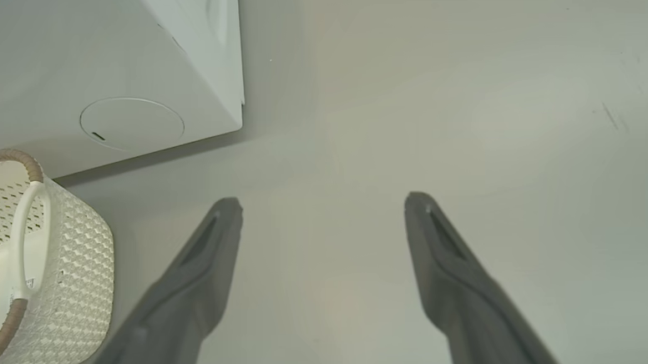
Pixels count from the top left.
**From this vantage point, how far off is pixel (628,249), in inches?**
15.0

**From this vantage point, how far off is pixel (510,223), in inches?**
16.1

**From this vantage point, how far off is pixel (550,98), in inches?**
17.8

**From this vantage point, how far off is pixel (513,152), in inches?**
17.2

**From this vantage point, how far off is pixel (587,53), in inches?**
18.2

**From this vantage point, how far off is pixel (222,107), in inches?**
17.3

